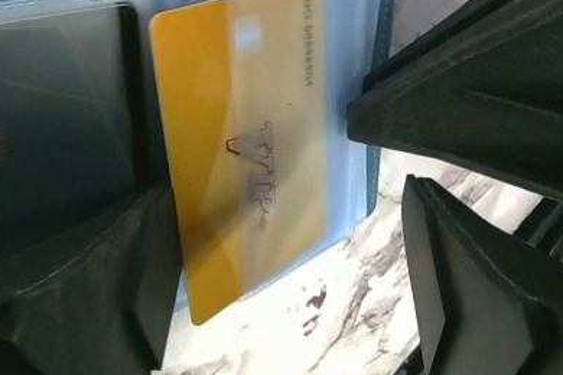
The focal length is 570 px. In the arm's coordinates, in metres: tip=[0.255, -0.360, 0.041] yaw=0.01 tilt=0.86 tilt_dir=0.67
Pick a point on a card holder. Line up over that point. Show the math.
Card holder: at (5, 74)
Where the gripper would land: (266, 173)
Gap right in the picture ≈ -0.056 m
Gap up in the picture ≈ 0.039 m
Picture right, in the arm's axes = (cos(yaw), sin(yaw)) = (cos(0.01), sin(0.01)) = (1.000, 0.010)
Picture up, in the arm's axes = (-sin(yaw), cos(yaw)) = (-0.010, 1.000)
Move = gap right × picture right + gap up × picture up = -0.056 × (1.000, 0.010) + 0.039 × (-0.010, 1.000) = (-0.056, 0.038) m
New position = tip + move = (0.255, -0.360) + (-0.056, 0.038) = (0.199, -0.322) m
Length of the move = √((-0.056)² + 0.038²) = 0.068 m
Lined up before moving (within 0.02 m)? 0.068 ≥ 0.02, so no
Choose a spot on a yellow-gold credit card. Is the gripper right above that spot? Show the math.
Yellow-gold credit card: at (238, 59)
Where the gripper would land: (266, 173)
Gap right in the picture ≈ -0.008 m
Gap up in the picture ≈ 0.035 m
Picture right, in the arm's axes = (cos(yaw), sin(yaw)) = (cos(0.01), sin(0.01)) = (1.000, 0.010)
Picture up, in the arm's axes = (-sin(yaw), cos(yaw)) = (-0.010, 1.000)
Move = gap right × picture right + gap up × picture up = -0.008 × (1.000, 0.010) + 0.035 × (-0.010, 1.000) = (-0.008, 0.035) m
New position = tip + move = (0.255, -0.360) + (-0.008, 0.035) = (0.247, -0.325) m
Length of the move = √((-0.008)² + 0.035²) = 0.036 m
Lined up (within 0.02 m)? 0.036 ≥ 0.02, so no
